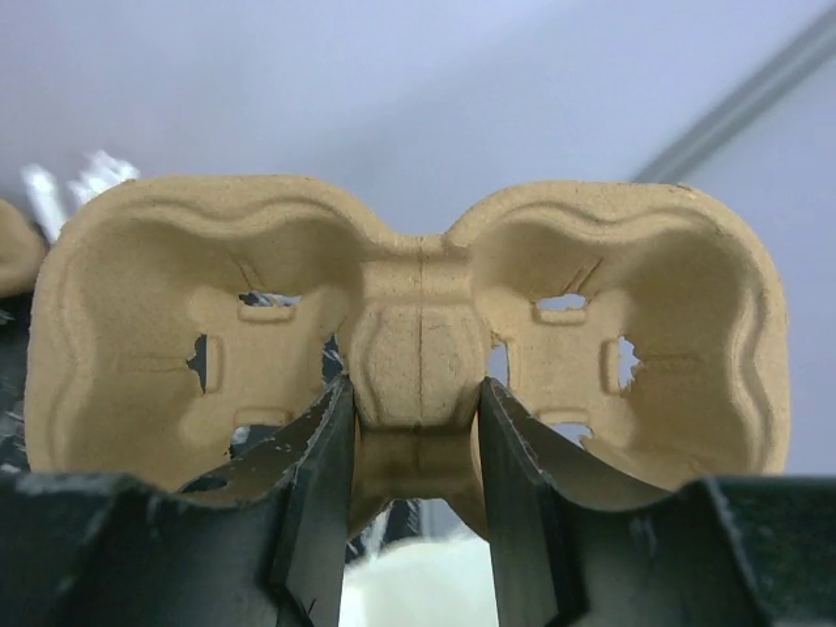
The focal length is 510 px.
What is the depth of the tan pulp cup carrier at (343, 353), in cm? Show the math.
Real span ≈ 21.3 cm
Endpoints: (30, 346), (786, 363)
Span in pixels = √((786 − 30)² + (363 − 346)²) = 756 px
Distance from the camera = focal length × real span ÷ span in pixels = 510 × 21.3 ÷ 756 = 14.4 cm
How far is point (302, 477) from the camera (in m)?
0.078
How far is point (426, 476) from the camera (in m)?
0.139
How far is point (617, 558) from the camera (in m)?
0.049
